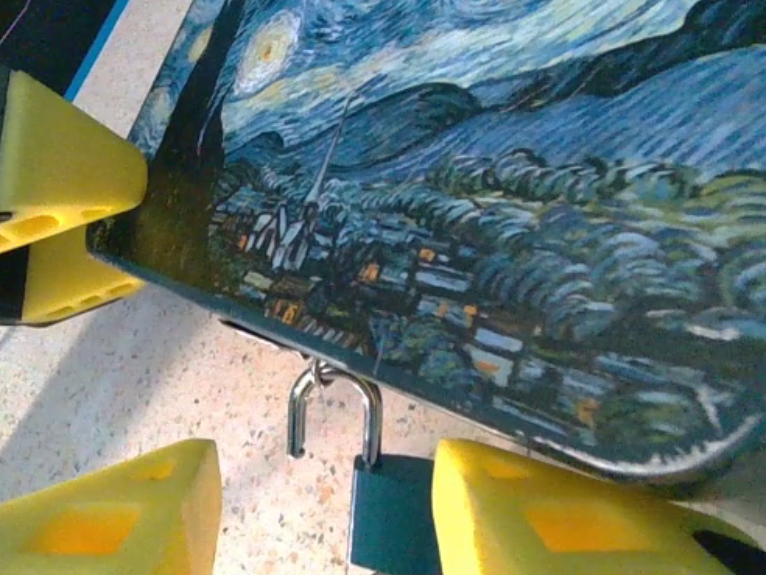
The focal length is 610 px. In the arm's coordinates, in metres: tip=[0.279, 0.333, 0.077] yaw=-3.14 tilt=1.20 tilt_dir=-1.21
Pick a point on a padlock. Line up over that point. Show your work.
Padlock: at (393, 529)
Spot straight below the gripper: (325, 469)
Error right in the image ≈ -0.021 m (measured in the arm's xy plane; from this camera angle, the point appears right of the landing spot)
Error up in the image ≈ 0.000 m
Image right, in the arm's axes = (cos(yaw), sin(yaw)) = (cos(-3.14), sin(-3.14)) = (-1.000, -0.002)
Image up, in the arm's axes = (-sin(yaw), cos(yaw)) = (0.002, -1.000)
Move = error right · image right + error up · image up = -0.021 · (-1.000, -0.002) + 0.000 · (0.002, -1.000) = (0.021, 0.000) m
Target = tip + move = (0.279, 0.333) + (0.021, 0.000) = (0.300, 0.333) m
Length of the move = √(0.021² + 0.000²) = 0.021 m
Lined up already (within 0.02 m)? 0.021 ≥ 0.02, so no
